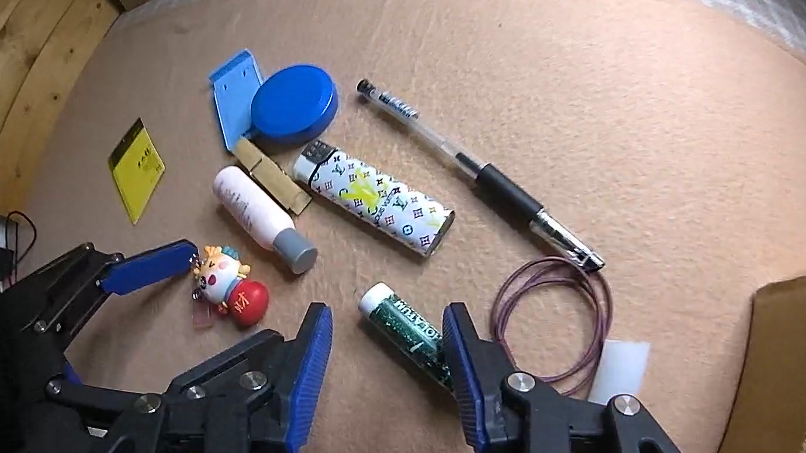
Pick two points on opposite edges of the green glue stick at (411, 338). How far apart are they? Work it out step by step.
Physical span ~ 1.6 cm
Edges: (400, 352), (427, 321)
Apparent span = sqrt((427 - 400)**2 + (352 - 321)**2) = 41 px
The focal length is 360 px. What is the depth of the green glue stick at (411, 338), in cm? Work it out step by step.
Depth = focal length * physical span / apparent span = 360 * 1.6 / 41 = 14.0 cm
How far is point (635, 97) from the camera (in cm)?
14.6
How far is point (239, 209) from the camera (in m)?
0.17
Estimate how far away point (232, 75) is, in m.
0.23
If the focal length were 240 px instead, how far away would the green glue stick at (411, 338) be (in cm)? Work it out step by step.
Depth = focal length * physical span / apparent span = 240 * 1.6 / 41 = 9.4 cm
